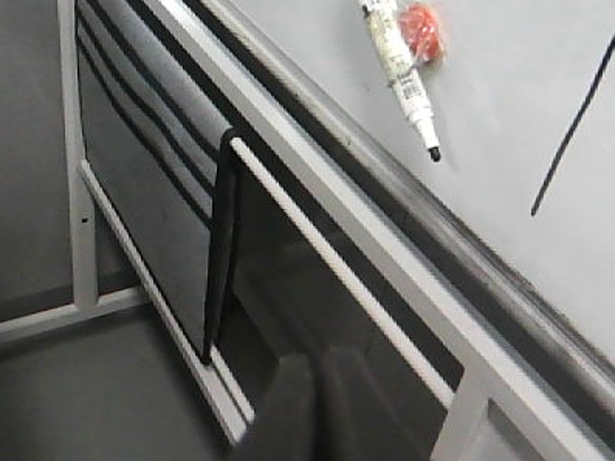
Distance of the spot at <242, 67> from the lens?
60.3 cm
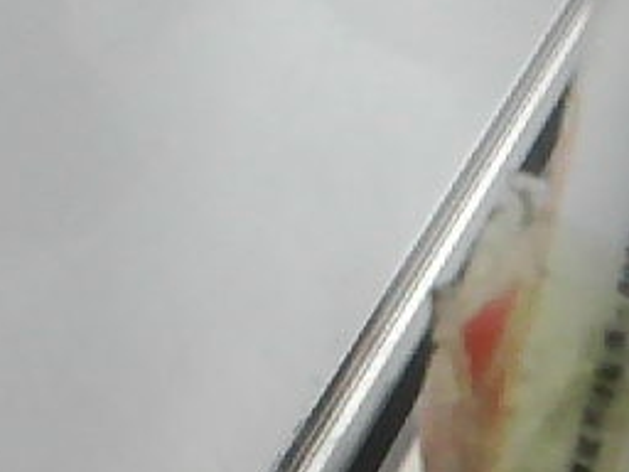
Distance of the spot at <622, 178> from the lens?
9.5 cm
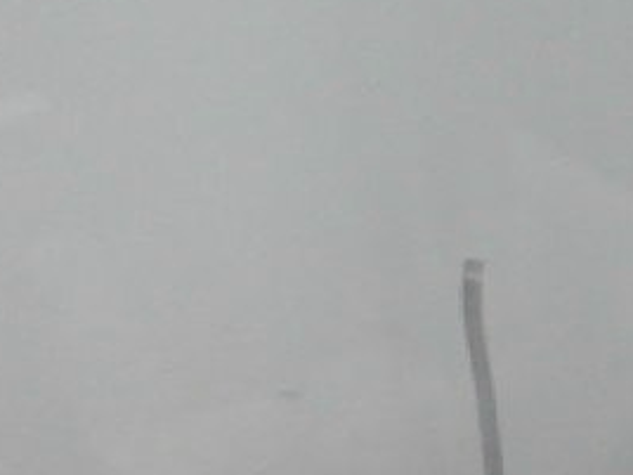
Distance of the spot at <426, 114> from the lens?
30.2 cm
